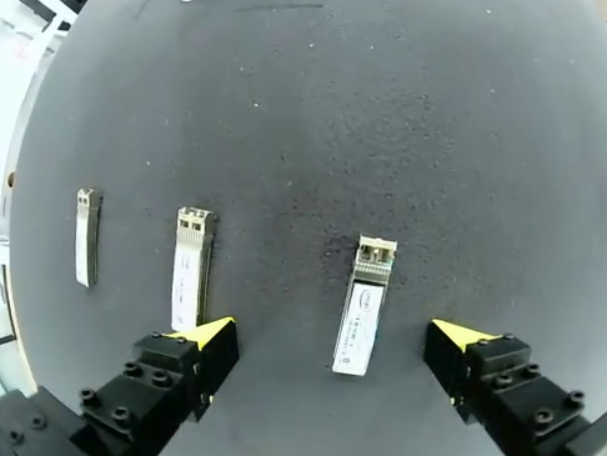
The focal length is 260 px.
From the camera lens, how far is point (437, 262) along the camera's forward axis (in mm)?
97

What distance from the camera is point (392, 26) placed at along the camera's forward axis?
0.10 meters

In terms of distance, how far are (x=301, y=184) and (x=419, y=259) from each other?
5.6 centimetres

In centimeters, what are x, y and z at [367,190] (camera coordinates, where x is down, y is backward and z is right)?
(-1.5, -10.1, 2.5)

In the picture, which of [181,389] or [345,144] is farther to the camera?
[345,144]

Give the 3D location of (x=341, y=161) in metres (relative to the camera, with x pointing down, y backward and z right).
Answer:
(-0.027, -0.102, 0.015)

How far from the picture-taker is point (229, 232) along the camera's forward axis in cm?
10.8

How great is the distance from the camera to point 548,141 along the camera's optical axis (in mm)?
88

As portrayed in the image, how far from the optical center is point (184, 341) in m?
0.08

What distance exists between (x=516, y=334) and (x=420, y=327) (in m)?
0.06

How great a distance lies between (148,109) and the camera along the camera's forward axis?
0.12 metres

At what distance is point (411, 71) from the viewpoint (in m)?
0.10

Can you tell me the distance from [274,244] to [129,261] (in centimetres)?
8.2

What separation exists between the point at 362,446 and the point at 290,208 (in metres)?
0.13

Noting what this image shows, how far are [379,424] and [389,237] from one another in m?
0.09

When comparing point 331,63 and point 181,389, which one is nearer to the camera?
point 181,389

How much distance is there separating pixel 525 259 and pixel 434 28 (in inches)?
5.07

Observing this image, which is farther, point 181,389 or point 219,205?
point 219,205

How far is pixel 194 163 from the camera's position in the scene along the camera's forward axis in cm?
11.1

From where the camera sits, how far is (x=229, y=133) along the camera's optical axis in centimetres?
10.9

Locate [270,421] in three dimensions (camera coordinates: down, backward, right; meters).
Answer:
(0.096, -0.105, -0.019)
